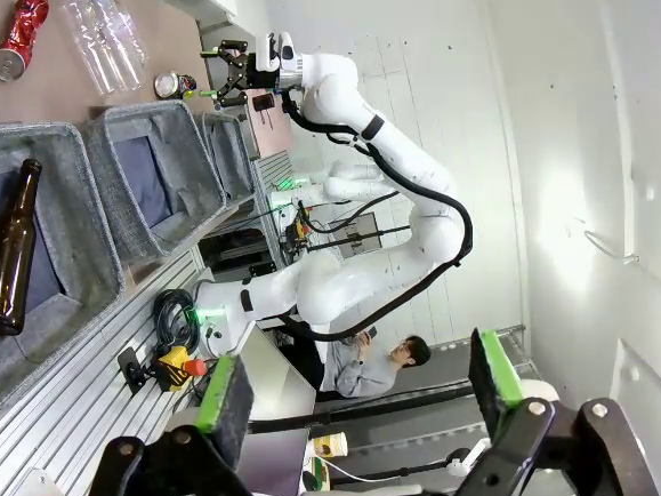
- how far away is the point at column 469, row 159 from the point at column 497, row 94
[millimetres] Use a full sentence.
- The distance of the point at column 497, row 94 from the point at column 469, row 159 is about 559 mm.
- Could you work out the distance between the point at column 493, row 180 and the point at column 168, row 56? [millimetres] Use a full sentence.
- Between the point at column 493, row 180 and the point at column 168, row 56, the distance is 2836 mm.
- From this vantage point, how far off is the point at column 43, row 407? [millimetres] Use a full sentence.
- The point at column 43, row 407 sits 319 mm from the camera.
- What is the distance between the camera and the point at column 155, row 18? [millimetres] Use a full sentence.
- The depth of the point at column 155, row 18 is 672 mm.
